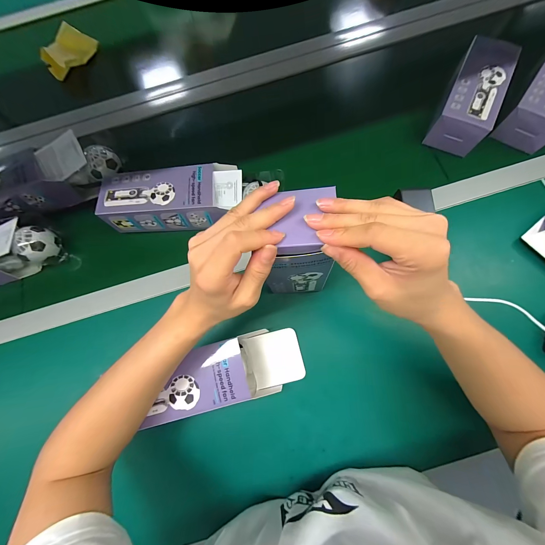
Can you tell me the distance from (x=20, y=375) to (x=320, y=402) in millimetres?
625

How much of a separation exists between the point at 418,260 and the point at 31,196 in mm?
618

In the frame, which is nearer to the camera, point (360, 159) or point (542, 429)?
point (542, 429)

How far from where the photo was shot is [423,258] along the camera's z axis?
0.538 ft

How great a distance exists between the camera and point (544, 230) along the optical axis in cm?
39.1

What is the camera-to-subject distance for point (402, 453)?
0.337 meters

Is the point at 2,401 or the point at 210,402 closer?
the point at 210,402

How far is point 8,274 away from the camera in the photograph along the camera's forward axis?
1.388ft

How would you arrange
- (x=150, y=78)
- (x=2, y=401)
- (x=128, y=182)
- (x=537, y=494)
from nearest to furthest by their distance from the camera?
(x=537, y=494) → (x=128, y=182) → (x=2, y=401) → (x=150, y=78)

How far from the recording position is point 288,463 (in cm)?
34.4

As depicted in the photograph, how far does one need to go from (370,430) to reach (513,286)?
0.312 meters

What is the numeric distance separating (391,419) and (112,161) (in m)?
0.644

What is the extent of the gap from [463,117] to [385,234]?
39.1 centimetres

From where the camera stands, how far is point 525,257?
1.262 ft

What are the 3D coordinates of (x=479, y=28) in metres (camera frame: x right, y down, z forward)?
(0.916, -1.076, 1.069)

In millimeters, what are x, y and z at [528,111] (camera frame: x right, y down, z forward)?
(414, -260, 391)

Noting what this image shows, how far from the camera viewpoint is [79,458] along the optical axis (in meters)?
0.237

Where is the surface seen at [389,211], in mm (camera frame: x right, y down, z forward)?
(92, -48, 191)

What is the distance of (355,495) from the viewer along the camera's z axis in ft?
0.796

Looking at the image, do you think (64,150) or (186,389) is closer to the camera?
(186,389)

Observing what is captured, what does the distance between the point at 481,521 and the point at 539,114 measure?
1.824 feet

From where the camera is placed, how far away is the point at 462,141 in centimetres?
42.0

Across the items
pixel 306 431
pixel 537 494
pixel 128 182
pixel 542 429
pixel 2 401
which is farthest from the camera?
pixel 2 401
